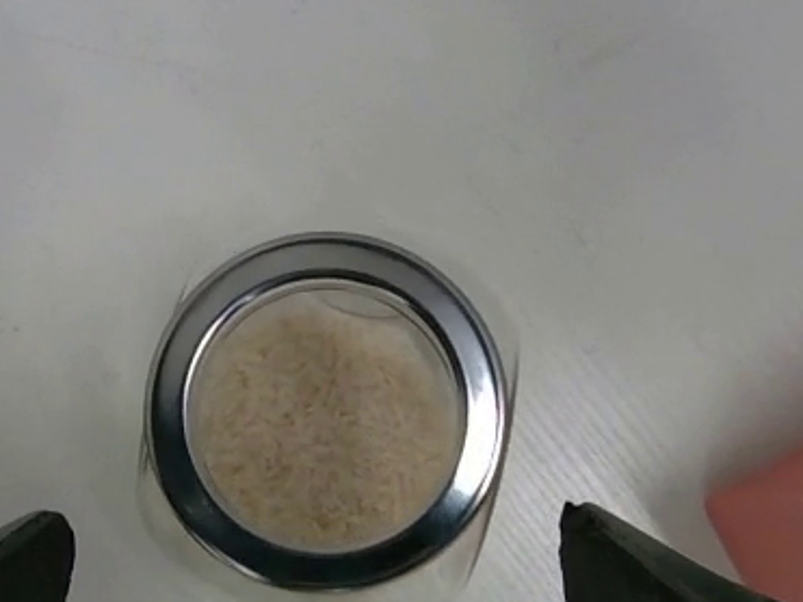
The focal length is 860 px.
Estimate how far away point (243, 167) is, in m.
0.27
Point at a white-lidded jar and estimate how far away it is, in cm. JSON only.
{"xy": [327, 419], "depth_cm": 25.0}
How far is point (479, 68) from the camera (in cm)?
26.9
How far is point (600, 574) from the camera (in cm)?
12.5
